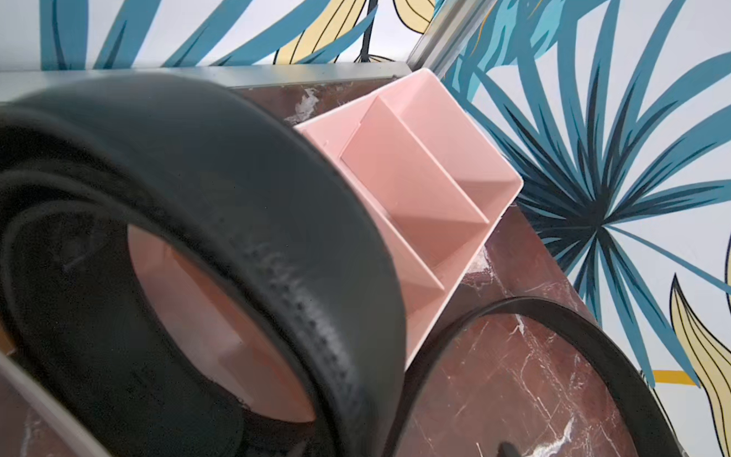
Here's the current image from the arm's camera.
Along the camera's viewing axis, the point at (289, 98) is 0.32 meters out.
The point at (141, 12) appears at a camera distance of 0.26 meters.
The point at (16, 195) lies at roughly 0.09 meters from the camera.
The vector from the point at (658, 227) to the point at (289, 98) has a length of 0.37 meters.
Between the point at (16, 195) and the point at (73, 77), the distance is 0.22 meters.
